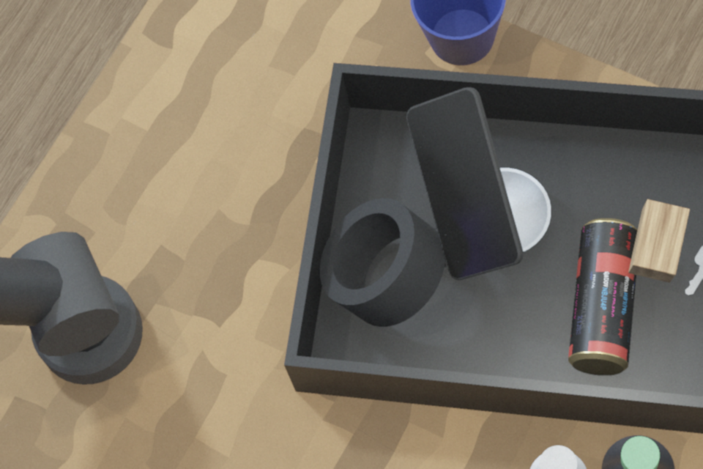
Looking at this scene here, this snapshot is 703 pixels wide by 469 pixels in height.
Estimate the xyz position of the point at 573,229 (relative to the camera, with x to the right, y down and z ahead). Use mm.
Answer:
(206, -4, 1673)

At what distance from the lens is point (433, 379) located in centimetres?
155.5

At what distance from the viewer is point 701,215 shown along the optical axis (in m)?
1.66

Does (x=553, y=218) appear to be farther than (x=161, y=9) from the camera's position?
No

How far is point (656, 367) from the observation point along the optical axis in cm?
161.2

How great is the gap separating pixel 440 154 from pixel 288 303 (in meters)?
0.21

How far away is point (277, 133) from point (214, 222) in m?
0.11

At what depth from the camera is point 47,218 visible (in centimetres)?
174.0

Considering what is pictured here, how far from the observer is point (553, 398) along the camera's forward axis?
155.3cm

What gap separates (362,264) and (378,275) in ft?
0.07

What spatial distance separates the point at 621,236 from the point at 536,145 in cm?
14.8

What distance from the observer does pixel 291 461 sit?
161.8 cm

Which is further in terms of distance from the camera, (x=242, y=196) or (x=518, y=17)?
(x=518, y=17)

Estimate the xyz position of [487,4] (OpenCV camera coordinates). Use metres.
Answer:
(0.132, -0.223, 1.749)

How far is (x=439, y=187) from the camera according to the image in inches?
63.24

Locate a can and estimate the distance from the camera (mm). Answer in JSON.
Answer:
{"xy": [603, 298], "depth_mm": 1587}

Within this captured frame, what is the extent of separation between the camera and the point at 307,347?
1631 mm

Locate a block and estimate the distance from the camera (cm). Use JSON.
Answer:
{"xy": [659, 241], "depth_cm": 156.9}

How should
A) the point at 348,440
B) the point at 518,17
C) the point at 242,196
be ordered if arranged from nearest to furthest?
the point at 348,440 < the point at 242,196 < the point at 518,17
